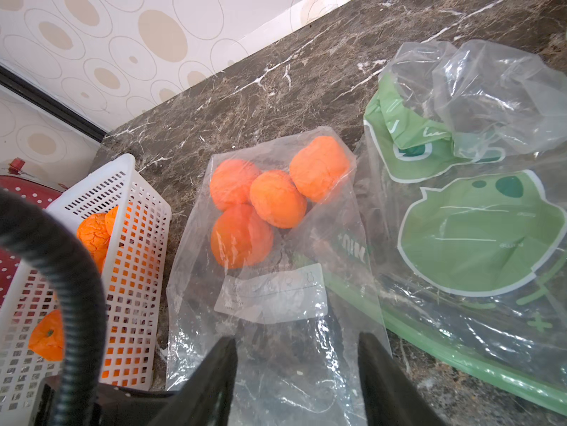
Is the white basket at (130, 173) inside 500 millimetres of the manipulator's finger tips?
Yes
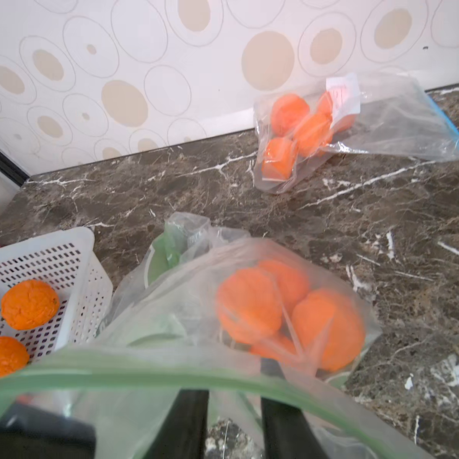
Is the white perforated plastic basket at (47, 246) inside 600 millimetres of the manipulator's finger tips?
Yes
